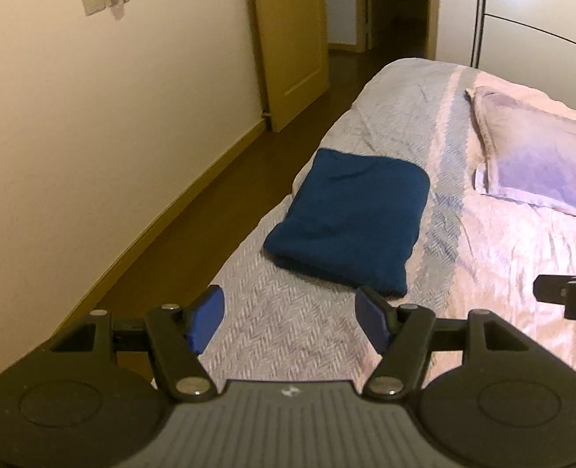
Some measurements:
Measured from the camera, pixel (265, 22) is 156.1 centimetres away.
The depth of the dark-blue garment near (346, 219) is 55.4 centimetres.
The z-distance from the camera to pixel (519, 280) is 50.5 centimetres.
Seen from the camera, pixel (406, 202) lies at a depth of 56.2 centimetres.
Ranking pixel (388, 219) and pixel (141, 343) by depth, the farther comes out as pixel (388, 219).
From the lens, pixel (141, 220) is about 137.9 centimetres away.
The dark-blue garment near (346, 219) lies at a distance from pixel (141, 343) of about 49.0 centimetres.
